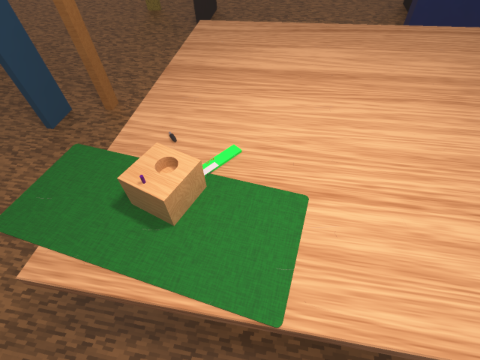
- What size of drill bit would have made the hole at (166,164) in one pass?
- 1.5 inches
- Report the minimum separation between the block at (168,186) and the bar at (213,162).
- 0.4 inches
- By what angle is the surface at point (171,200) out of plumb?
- 0 deg
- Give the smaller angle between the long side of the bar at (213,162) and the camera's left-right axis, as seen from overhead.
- 43 deg
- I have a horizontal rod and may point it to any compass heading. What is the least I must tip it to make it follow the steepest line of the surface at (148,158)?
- 0 deg
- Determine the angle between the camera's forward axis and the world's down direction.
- 41 deg
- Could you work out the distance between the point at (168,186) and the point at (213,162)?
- 5.3 inches
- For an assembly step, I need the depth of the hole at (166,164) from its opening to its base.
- 0.9 inches
